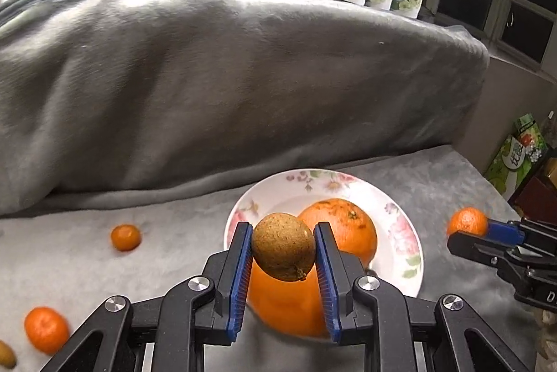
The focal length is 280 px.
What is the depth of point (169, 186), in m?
0.288
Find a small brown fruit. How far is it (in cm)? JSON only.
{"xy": [284, 246], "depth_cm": 10.2}
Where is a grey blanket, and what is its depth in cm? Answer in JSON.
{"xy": [60, 265], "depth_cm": 18.6}
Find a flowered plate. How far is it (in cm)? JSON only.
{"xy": [403, 233], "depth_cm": 25.1}
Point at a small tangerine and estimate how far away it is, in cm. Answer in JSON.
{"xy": [126, 237], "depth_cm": 21.5}
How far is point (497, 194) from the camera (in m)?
0.354
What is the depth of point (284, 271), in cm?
10.5
